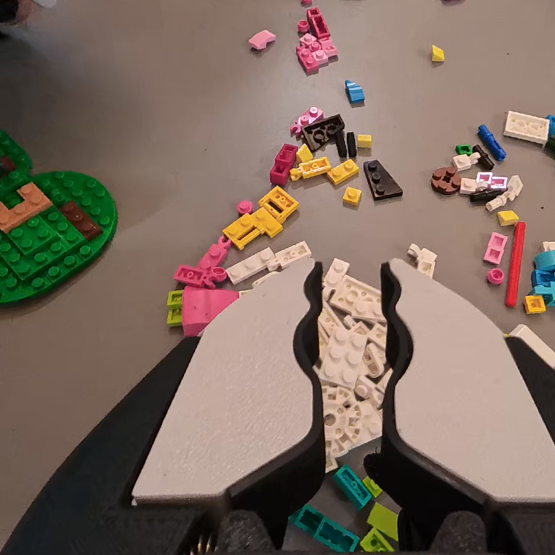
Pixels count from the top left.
Operator: Need depth of pixel [427, 42] from the camera. In centimetres, please.
Robot: 27.0 cm.
Operator: How far is pixel [341, 393] from me, looking through this camera, in centimetres?
Robot: 17.5 cm.
Operator: Tell me how far into the scene pixel [465, 36] sits, measured from the camera. In centimetres, please.
Robot: 26.9 cm.
Operator: Does pixel [459, 265] or pixel [204, 106] sit farther from the camera?
Robot: Pixel [204, 106].
Operator: what's the real distance pixel [393, 262] to pixel [470, 34]
In centimetres, please.
Robot: 23.7 cm.
